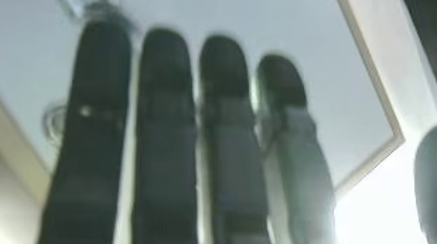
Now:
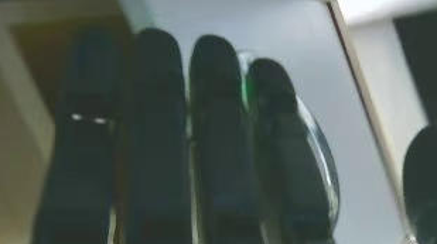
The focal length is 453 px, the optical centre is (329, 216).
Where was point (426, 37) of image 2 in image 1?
out of view
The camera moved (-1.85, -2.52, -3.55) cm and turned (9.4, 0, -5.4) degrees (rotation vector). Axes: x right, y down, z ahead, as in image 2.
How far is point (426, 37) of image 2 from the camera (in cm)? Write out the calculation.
Match in image 1: out of view, so can't triangulate
Estimated depth ~ 87.3 cm
